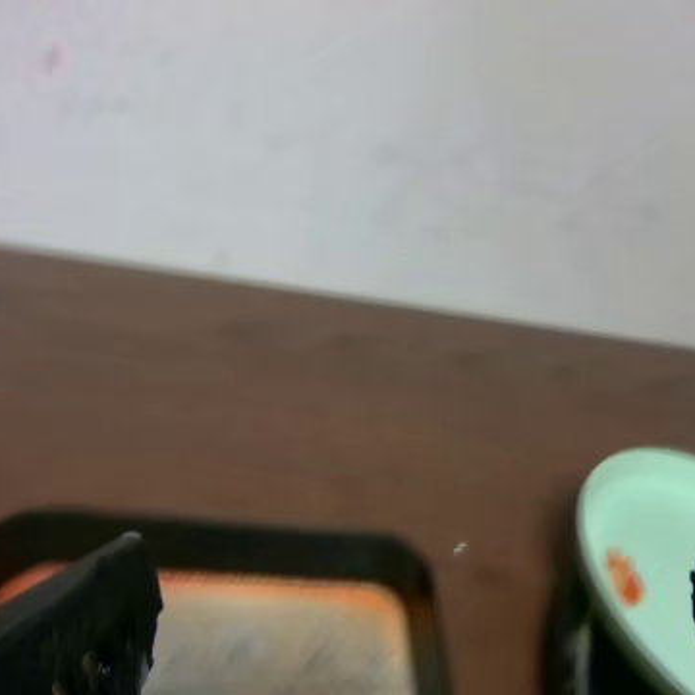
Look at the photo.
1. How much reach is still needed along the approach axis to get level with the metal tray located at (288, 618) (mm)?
128 mm
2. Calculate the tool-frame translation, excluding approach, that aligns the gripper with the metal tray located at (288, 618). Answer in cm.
Left by 6.2 cm, then down by 16.0 cm
